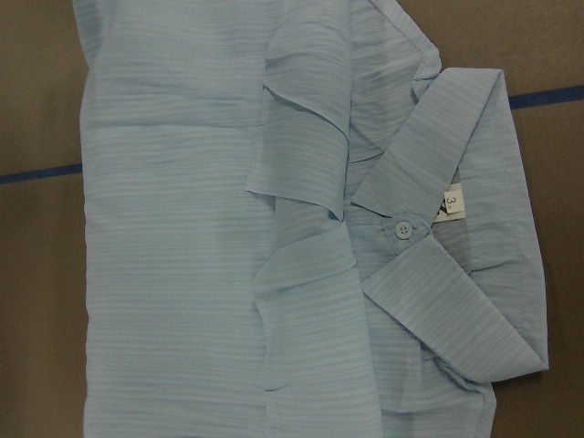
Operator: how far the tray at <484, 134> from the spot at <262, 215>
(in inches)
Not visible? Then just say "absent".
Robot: absent
Operator: Please tell me the depth of the collar at <456, 301> as seen from the camera. (in inches)
Not visible? Then just say "absent".
Robot: 11.2
Operator: Point to a neck label, then give the depth in inches. Not visible? Then just say "absent".
Robot: <451, 202>, 11.6 inches
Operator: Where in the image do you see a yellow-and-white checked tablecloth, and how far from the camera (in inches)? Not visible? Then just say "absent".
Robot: absent
